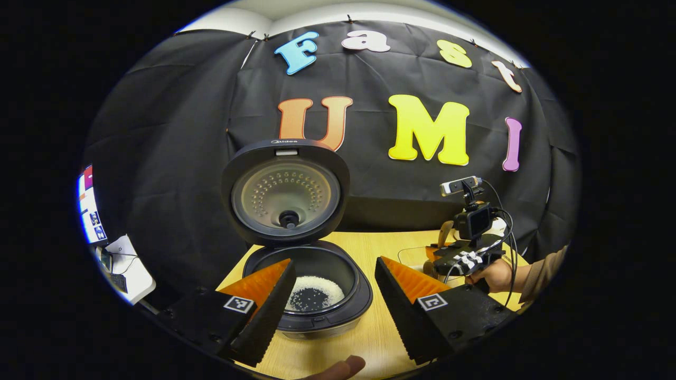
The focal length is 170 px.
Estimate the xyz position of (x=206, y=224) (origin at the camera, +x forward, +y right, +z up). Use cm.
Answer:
(59.1, -60.4, -16.5)

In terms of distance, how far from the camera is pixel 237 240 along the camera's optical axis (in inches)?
28.98

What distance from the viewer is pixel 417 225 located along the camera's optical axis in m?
0.636

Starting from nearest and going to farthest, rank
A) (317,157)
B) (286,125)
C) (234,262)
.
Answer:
1. (317,157)
2. (286,125)
3. (234,262)

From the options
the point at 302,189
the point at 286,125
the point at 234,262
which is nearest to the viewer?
the point at 302,189

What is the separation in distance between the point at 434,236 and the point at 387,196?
29.3 centimetres

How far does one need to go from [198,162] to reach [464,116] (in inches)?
43.23

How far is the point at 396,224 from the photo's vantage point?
64.4 cm

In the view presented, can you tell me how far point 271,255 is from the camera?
0.283 metres

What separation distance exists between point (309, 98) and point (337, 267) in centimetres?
67.1

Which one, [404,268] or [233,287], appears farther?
[404,268]

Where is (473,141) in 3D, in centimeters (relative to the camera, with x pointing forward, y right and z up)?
(45.4, 52.8, 22.6)

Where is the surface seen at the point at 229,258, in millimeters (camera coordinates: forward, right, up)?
(693, -569, -396)

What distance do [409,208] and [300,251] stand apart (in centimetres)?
46.2

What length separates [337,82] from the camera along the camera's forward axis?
0.539m

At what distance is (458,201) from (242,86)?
1.143m

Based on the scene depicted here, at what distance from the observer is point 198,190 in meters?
0.549

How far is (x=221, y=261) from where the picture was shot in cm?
65.1

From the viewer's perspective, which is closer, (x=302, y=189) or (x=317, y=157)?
(x=317, y=157)

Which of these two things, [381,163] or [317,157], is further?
[381,163]

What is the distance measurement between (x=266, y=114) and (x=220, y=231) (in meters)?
0.653

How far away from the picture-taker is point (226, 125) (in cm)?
59.8

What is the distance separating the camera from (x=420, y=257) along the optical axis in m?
0.462
